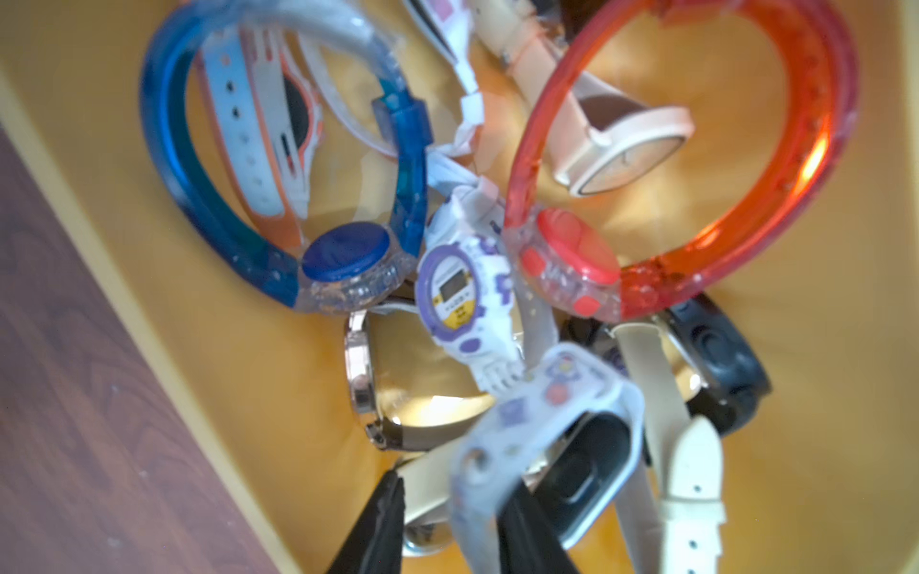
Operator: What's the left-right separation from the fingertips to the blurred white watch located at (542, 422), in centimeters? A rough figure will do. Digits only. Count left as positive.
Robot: -2
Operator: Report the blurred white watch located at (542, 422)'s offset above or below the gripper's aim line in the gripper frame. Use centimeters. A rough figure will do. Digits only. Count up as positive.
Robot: 3
